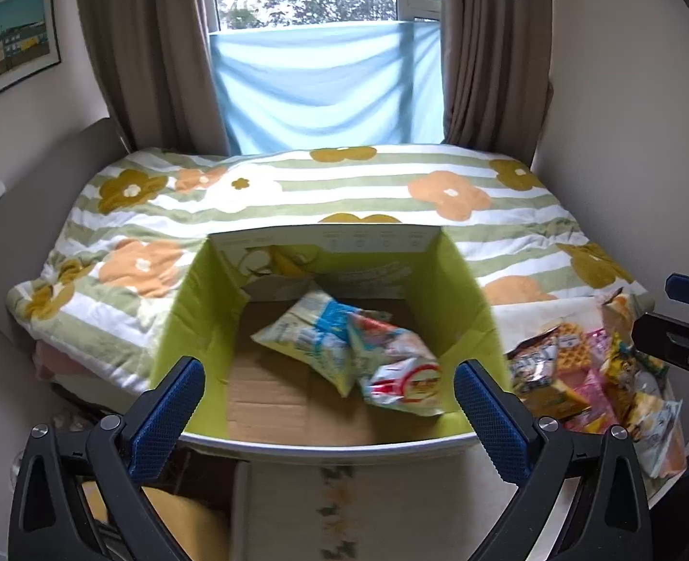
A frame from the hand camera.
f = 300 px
Operator: What is the Euclidean distance between pixel (479,154) and pixel (175,334)? (in inches)
Robot: around 52.0in
Operator: Which object has the greater depth, pixel (501,379) or pixel (175,334)?
Robot: pixel (175,334)
Operator: Of pixel (117,360) and pixel (213,161), which is a longer way from the camera?
Robot: pixel (213,161)
Operator: What's the camera depth reading for pixel (357,129)? (in inches)
Robot: around 53.5in
Operator: Give the depth of pixel (125,367) relative to the camera. (in inches)
Robot: around 20.2in
Operator: Depth estimate for pixel (479,154), please. (in inches)
Robot: around 44.9in
Operator: Judging from the image, how far is pixel (125,367) from pixel (117,360)? (in inches)
Robot: around 1.0in
